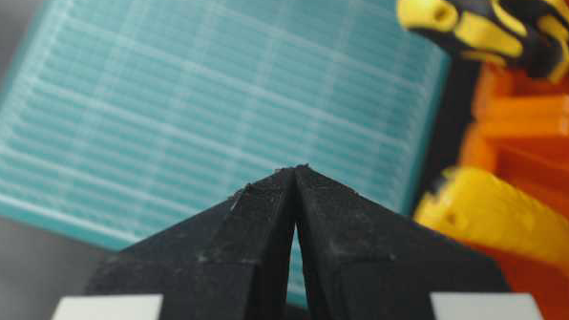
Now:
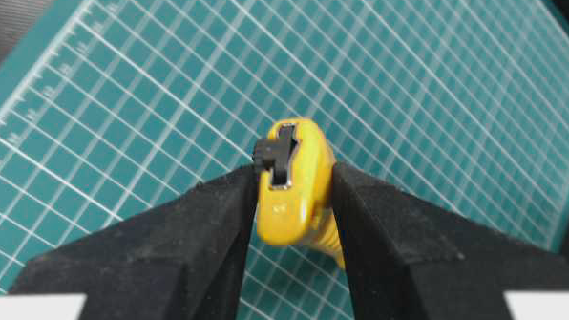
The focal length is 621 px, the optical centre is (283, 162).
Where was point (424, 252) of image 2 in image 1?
on the gripper
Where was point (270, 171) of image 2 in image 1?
moved
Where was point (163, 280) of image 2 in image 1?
on the gripper
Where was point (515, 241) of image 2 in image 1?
on the gripper
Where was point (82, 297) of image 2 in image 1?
on the gripper
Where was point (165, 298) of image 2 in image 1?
on the gripper
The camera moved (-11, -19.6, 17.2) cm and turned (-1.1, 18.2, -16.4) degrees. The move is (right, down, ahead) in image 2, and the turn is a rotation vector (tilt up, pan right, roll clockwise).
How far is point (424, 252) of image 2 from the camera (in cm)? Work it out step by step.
Match in image 1: it moves with the camera, so can't triangulate
Depth by eye ≈ 9.3 cm
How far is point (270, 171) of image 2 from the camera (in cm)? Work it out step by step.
Match in image 1: it moved, so can't triangulate
Depth by eye ≈ 14.1 cm
